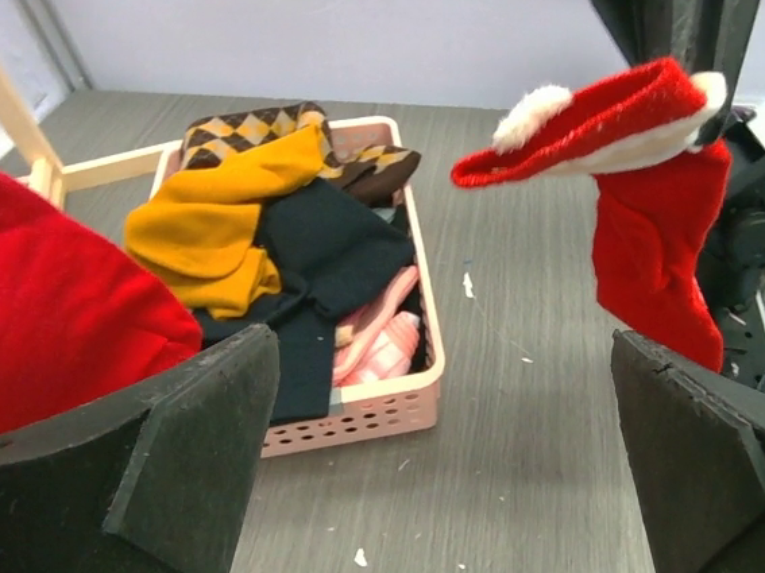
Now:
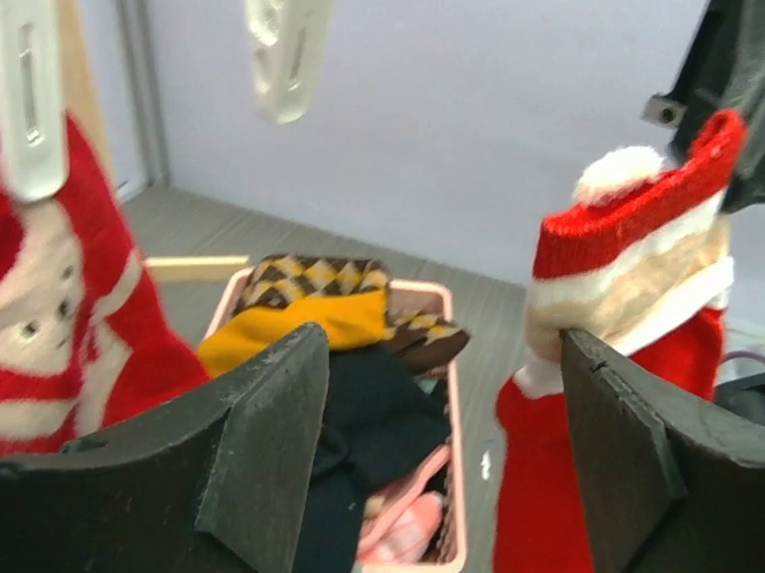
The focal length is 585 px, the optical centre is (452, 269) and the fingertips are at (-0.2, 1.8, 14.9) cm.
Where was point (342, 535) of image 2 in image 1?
[315, 365]
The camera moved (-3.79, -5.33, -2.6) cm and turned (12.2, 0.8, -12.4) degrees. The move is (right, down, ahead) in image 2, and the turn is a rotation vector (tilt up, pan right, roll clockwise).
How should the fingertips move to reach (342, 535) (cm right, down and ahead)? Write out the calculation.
Match in image 1: (315, 365)
Lens distortion: small
Without the rotation = (315, 365) rotated by (-12.2, -0.8, 12.4) degrees = (266, 464)
Parallax in x = 266 - 342 = -76 px
Pixels from centre = 266 - 452 = -186 px
Depth = (focal length * move right - pixels from centre * move ahead) / parallax = (585 * (-3.79) - (-186) * (-2.6)) / (-76) = (-2217.15 - 483.6) / (-76) = -2700.75 / (-76) = 35.5 cm
Right of the camera ~ -6.8 cm
Down from the camera ~ 16.3 cm
Offset = (right, down, depth) - fingertips = (-6.8, 16.3, 35.5) - (-0.2, 1.8, 14.9) = (-6.6, 14.5, 20.6) cm
Between the fingers? no
